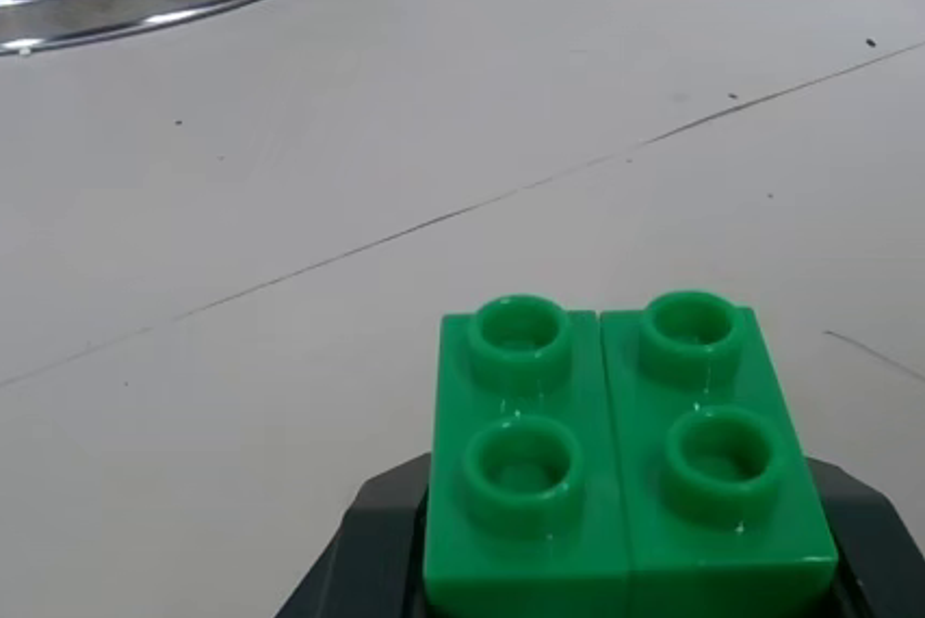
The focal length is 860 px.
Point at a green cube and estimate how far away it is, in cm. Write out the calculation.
Location: (525, 571)
Opposite edges: (430, 500), (620, 491)
Size in pixels = √((620 - 430)² + (500 - 491)²) = 190 px
Actual size ≈ 1.6 cm
Distance from the camera = focal length · actual size / size in pixels = 860 · 1.6 / 190 = 7.2 cm
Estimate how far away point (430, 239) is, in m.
0.168
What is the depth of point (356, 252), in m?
0.167
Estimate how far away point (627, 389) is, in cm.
8.1
